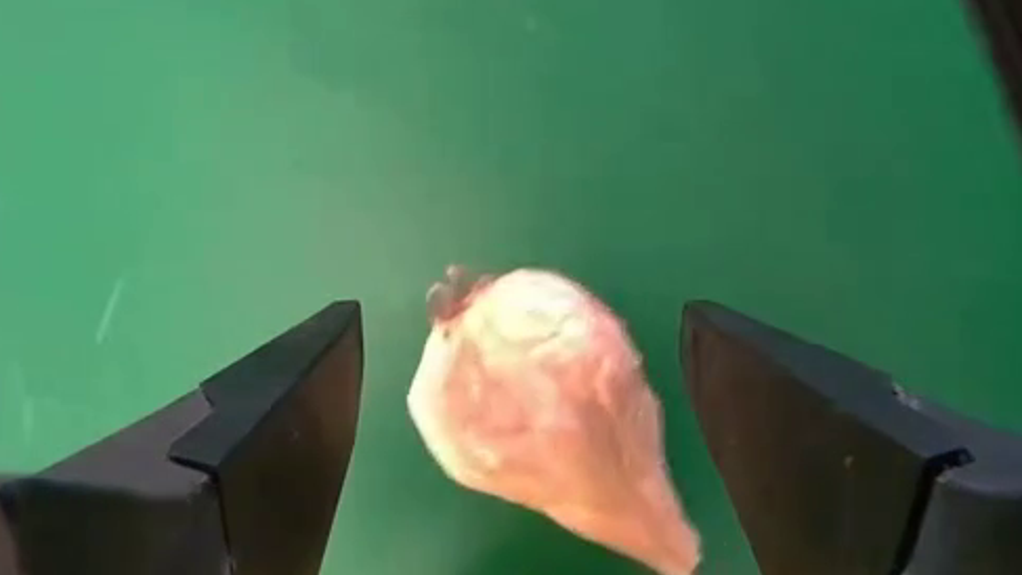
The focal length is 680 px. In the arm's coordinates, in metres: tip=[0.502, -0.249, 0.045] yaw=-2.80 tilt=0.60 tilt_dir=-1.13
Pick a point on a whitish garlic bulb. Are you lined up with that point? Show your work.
Whitish garlic bulb: pixel (531, 397)
Going straight down, the gripper lands at: (524, 344)
Gap right in the picture: about 0.001 m
Gap up in the picture: about -0.009 m
Picture right, in the arm's axes = (cos(yaw), sin(yaw)) = (cos(-2.80), sin(-2.80)) = (-0.942, -0.335)
Picture up, in the arm's axes = (-sin(yaw), cos(yaw)) = (0.335, -0.942)
Move = gap right * picture right + gap up * picture up = 0.001 * (-0.942, -0.335) + (-0.009) * (0.335, -0.942) = (-0.004, 0.008) m
Goal = tip + move = (0.502, -0.249) + (-0.004, 0.008) = (0.498, -0.241) m
Length of the move = sqrt((-0.004)^2 + 0.008^2) = 0.009 m
Lined up (within 0.02 m)? 0.009 < 0.02, so yes
